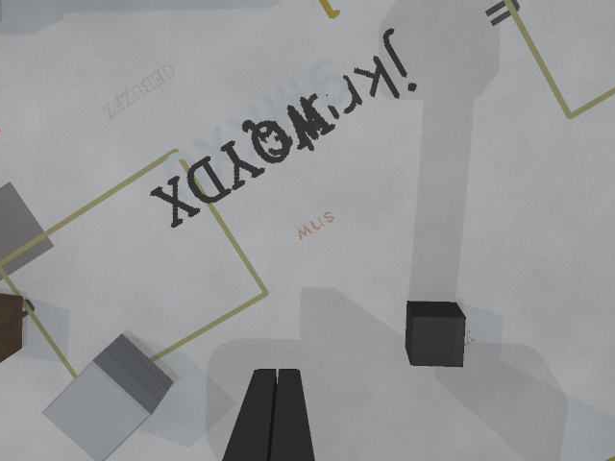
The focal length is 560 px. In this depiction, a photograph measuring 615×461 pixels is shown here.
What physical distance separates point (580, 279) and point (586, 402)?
0.04m

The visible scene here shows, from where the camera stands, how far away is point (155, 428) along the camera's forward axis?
20.3 centimetres

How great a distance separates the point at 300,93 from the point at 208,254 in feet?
0.20

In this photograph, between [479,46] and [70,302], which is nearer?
[479,46]

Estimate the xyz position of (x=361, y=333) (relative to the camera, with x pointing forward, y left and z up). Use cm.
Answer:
(19.2, -1.9, -3.5)

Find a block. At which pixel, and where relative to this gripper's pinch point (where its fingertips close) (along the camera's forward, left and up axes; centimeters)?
[110,399], offset (3.6, 5.4, -1.5)

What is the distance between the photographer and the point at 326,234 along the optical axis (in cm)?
18.7

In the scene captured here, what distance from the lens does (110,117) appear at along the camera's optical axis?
18.5 centimetres

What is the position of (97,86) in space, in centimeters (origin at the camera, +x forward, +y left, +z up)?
(18.3, 6.8, 4.7)

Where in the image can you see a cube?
(434, 333)

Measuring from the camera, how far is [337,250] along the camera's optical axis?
0.615 ft

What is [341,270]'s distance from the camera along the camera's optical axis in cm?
18.9

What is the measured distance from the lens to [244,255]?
0.623 ft

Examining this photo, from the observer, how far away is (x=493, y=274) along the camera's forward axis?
0.19 meters

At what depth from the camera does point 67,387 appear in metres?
0.17

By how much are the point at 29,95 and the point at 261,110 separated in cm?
7.7

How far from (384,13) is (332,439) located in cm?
14.4
